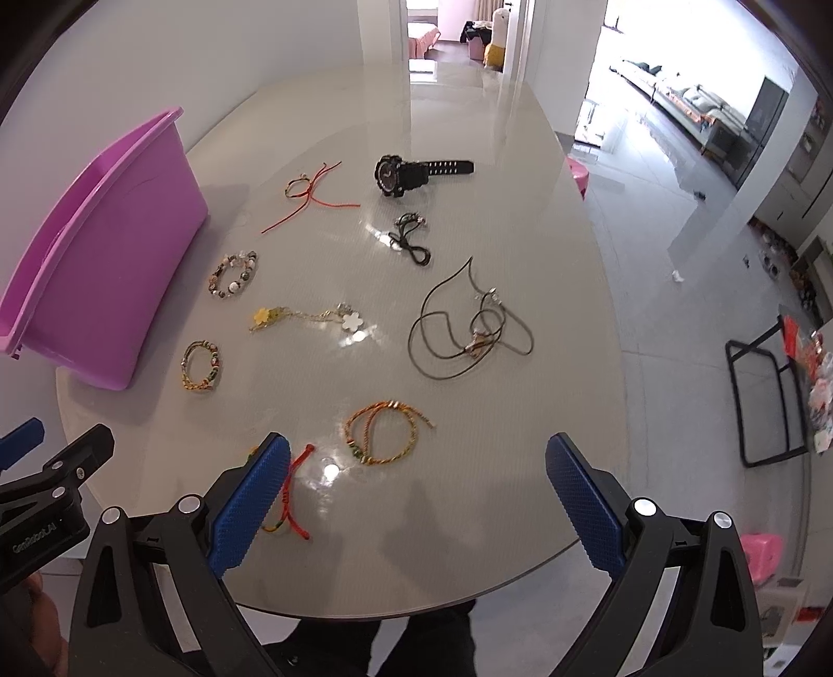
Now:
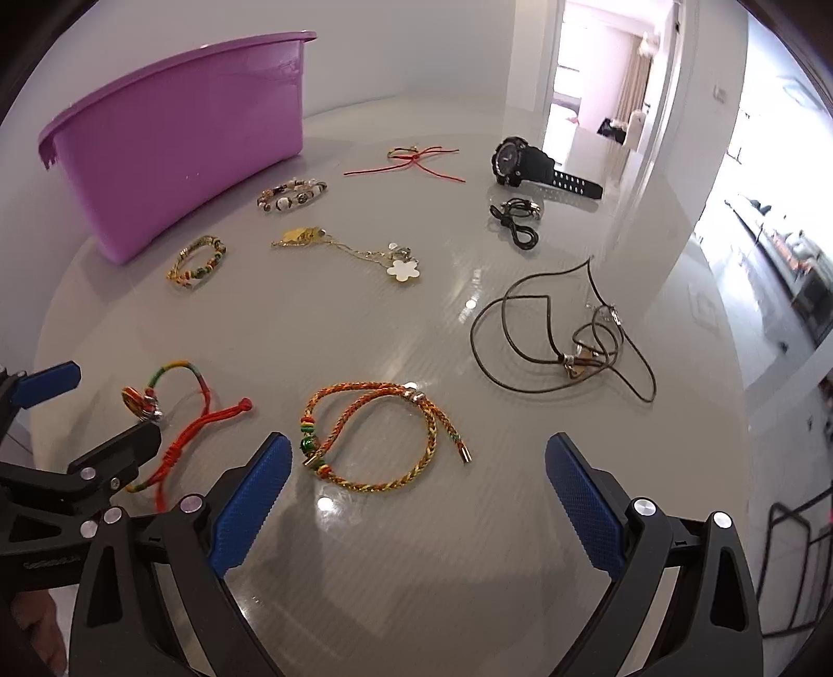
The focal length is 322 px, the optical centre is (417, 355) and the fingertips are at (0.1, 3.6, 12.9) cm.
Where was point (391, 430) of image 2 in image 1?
[390, 427]
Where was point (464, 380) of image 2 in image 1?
[414, 383]
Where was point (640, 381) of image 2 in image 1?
[520, 341]
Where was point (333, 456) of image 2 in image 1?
[370, 452]
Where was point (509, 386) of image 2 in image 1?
[440, 377]
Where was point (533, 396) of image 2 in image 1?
[455, 378]
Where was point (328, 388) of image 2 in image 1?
[350, 419]
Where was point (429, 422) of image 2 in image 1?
[407, 415]
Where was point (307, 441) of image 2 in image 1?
[356, 451]
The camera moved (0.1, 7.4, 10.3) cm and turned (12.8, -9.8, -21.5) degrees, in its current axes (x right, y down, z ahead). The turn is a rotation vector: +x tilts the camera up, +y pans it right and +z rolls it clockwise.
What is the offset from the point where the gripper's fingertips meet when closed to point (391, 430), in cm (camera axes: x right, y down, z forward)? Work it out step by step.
In image 1: (390, 427)
Lens distortion: small
Without the rotation = (390, 427) rotated by (-12.8, 9.8, 21.5) degrees = (404, 500)
Shift in y = 500 - 430 = 70 px
Pixels from centre = 500 - 355 = 145 px
Depth = (focal length * move down - pixels from centre * move ahead) / shift = (322 * 7.4 - 145 * 10.3) / 70 = (2382.8 - 1493.5) / 70 = 889.3 / 70 = 12.7 cm
Right of the camera = (x - centre x) * depth / focal length = (391 - 417) * 12.7 / 322 = -1.0 cm
Down from the camera = (y - centre y) * depth / focal length = (430 - 355) * 12.7 / 322 = 3.0 cm
From the fingertips = (right, down, depth) - fingertips = (-1.0, 3.0, 12.7) - (0.1, 3.6, 12.9) = (-1.1, -0.6, -0.2) cm
Is that point where the fingertips would close? yes
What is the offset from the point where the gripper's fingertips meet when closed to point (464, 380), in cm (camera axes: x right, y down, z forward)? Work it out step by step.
In image 1: (414, 383)
Lens distortion: small
Without the rotation = (414, 383) rotated by (-12.8, 9.8, 21.5) degrees = (445, 465)
Shift in y = 465 - 380 = 85 px
Pixels from centre = 465 - 355 = 110 px
Depth = (focal length * move down - pixels from centre * move ahead) / shift = (322 * 7.4 - 110 * 10.3) / 85 = (2382.8 - 1133) / 85 = 1249.8 / 85 = 14.7 cm
Right of the camera = (x - centre x) * depth / focal length = (464 - 417) * 14.7 / 322 = 2.1 cm
Down from the camera = (y - centre y) * depth / focal length = (380 - 355) * 14.7 / 322 = 1.1 cm
From the fingertips = (right, down, depth) - fingertips = (2.1, 1.1, 14.7) - (0.1, 3.6, 12.9) = (2.0, -2.5, 1.8) cm
Is that point where the fingertips would close? no
